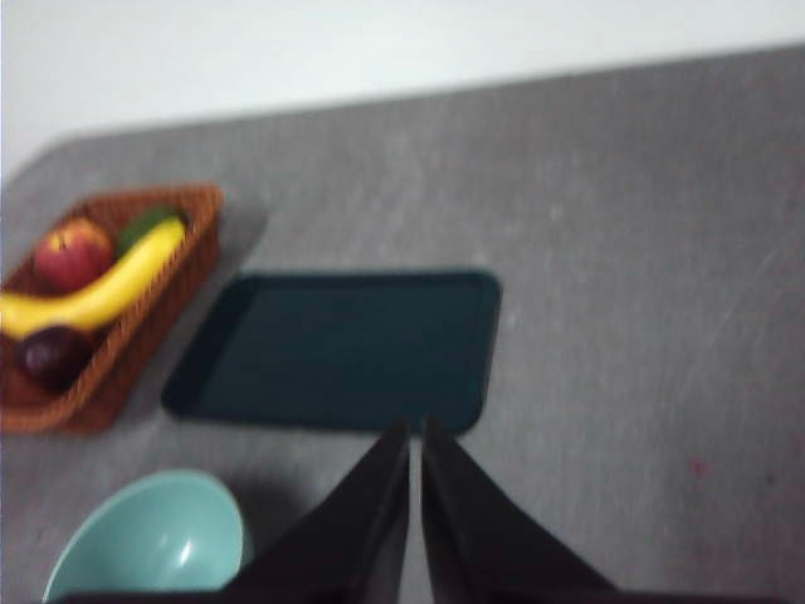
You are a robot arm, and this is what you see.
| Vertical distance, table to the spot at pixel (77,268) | 2 inches |
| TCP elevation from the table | 9 inches |
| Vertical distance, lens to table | 14 inches |
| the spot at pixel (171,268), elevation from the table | 2 inches |
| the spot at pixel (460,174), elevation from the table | 0 inches |
